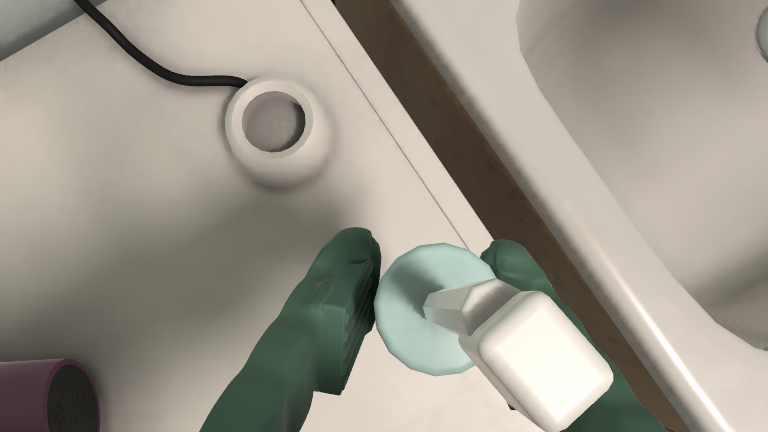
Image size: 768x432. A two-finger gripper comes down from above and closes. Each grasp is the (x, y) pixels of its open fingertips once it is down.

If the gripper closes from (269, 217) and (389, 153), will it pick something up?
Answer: No

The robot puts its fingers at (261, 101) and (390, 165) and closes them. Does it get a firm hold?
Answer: No

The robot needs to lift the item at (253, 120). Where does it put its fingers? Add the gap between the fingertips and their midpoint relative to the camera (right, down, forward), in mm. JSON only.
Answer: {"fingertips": [[221, 168], [339, 105]], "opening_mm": 76, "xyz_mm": [-58, -45, 333]}

